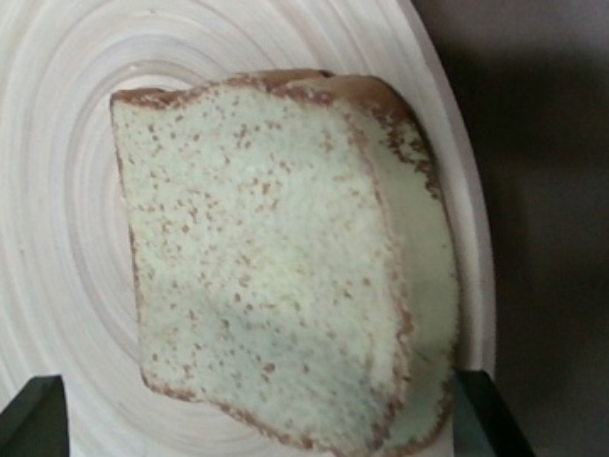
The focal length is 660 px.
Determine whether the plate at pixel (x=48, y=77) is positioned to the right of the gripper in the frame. no
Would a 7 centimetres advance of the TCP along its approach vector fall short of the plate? yes
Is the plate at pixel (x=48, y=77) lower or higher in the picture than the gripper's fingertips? higher
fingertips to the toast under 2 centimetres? no
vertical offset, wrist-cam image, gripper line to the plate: up 7.5 centimetres
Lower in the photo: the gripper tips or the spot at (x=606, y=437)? the spot at (x=606, y=437)
